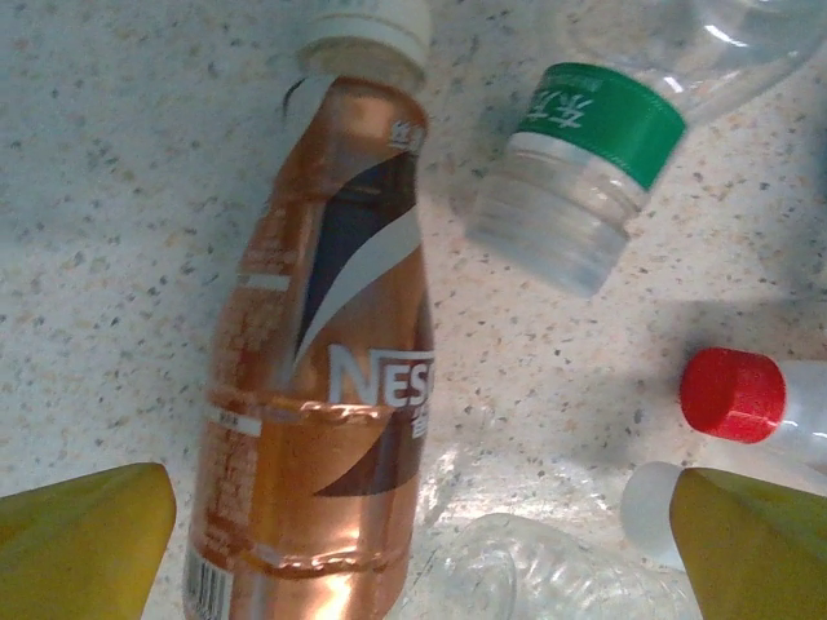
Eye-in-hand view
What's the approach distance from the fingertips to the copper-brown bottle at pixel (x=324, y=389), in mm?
It's 19mm.

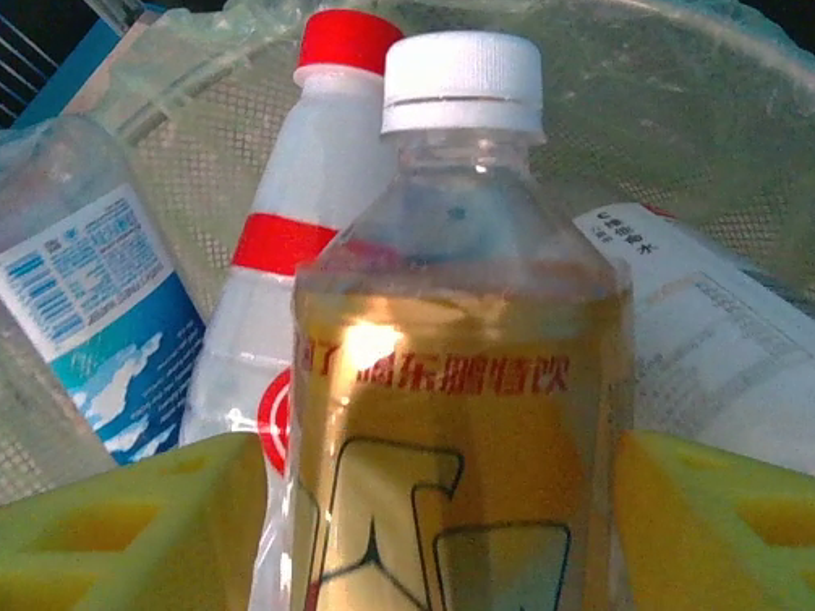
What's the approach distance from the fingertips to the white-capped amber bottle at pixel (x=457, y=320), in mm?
It's 11mm.

